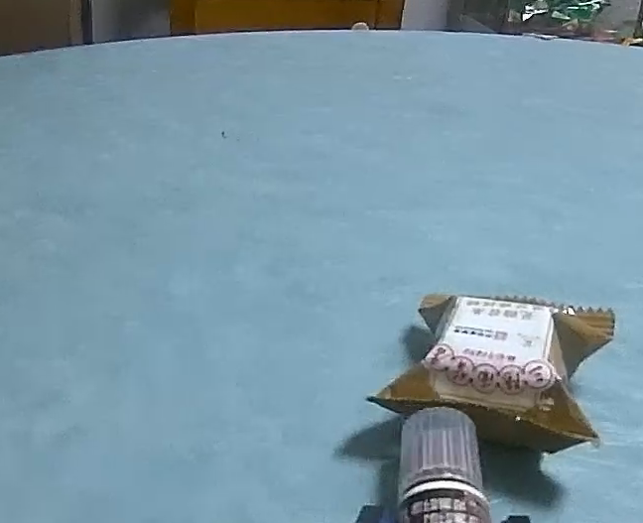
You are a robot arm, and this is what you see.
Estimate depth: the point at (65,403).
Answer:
Maybe 0.222 meters.
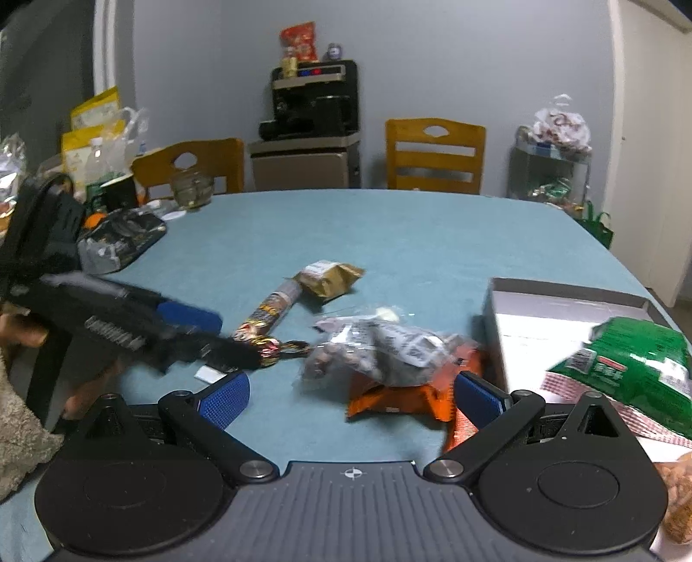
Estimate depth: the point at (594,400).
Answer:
Maybe 0.073 meters.
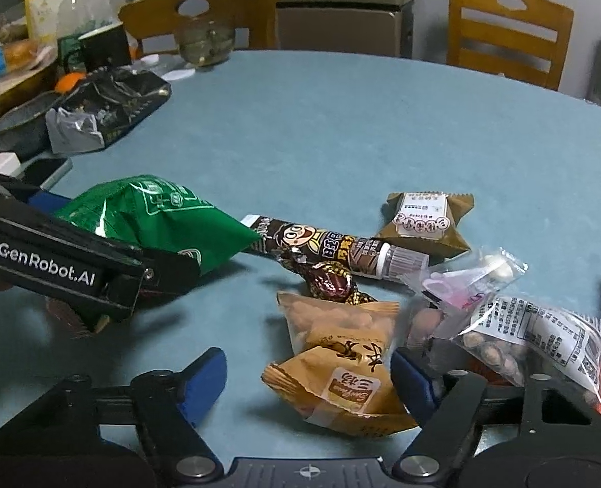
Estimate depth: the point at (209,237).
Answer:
Maybe 0.217 meters.
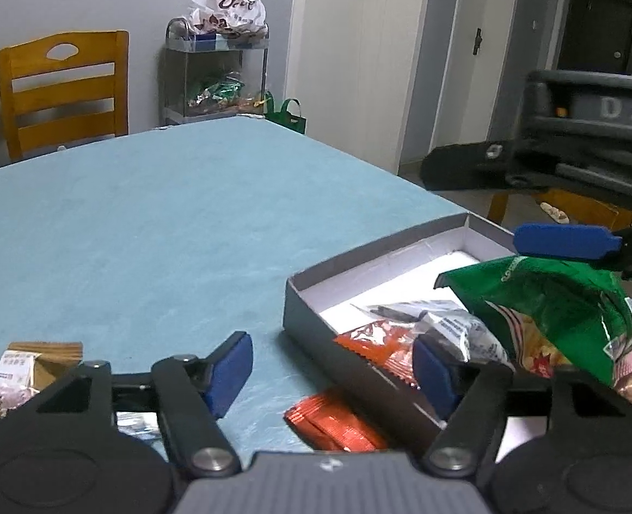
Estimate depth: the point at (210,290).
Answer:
Maybe 0.272 meters.
